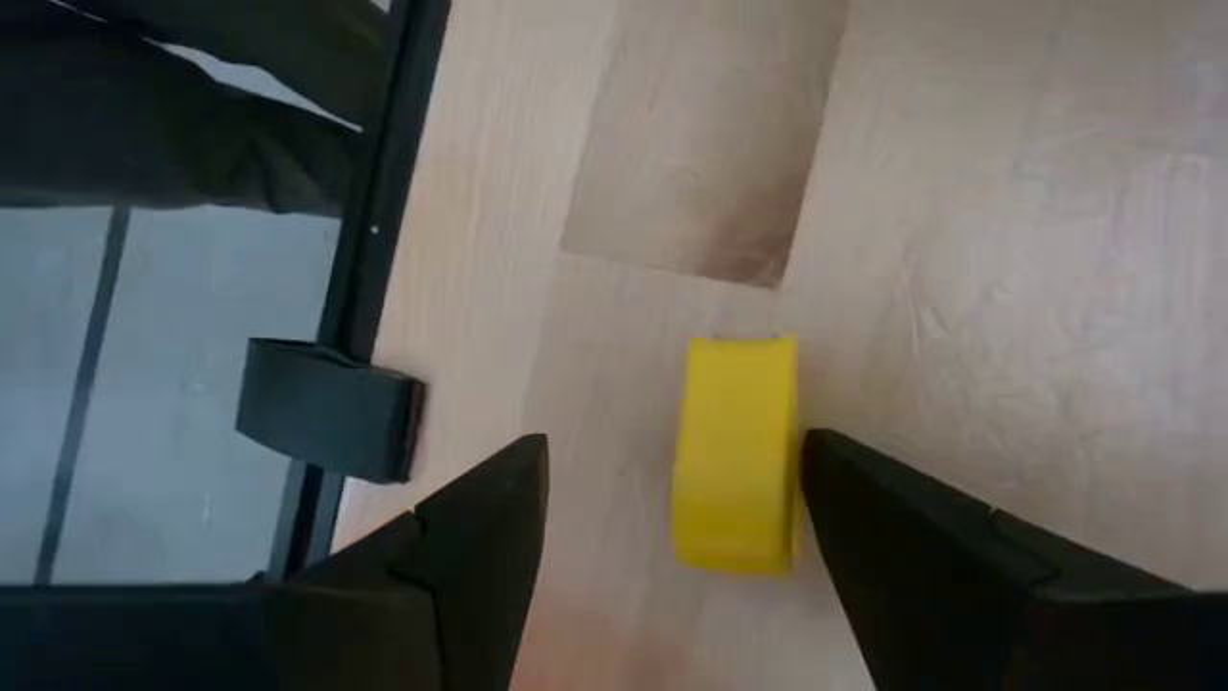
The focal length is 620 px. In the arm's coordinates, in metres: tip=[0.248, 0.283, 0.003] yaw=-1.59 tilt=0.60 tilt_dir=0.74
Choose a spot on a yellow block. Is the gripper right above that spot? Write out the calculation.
Yellow block: at (735, 455)
Where the gripper would land: (677, 456)
Offset right in the picture: about 0.012 m
Offset up in the picture: about 0.002 m
Picture right, in the arm's axes = (cos(yaw), sin(yaw)) = (cos(-1.59), sin(-1.59)) = (-0.019, -1.000)
Picture up, in the arm's axes = (-sin(yaw), cos(yaw)) = (1.000, -0.019)
Move = offset right * picture right + offset up * picture up = 0.012 * (-0.019, -1.000) + 0.002 * (1.000, -0.019) = (0.002, -0.012) m
Goal = tip + move = (0.248, 0.283) + (0.002, -0.012) = (0.250, 0.271) m
Distance to move = sqrt(0.002^2 + (-0.012)^2) = 0.012 m
Lined up (within 0.02 m)? 0.012 < 0.02, so yes
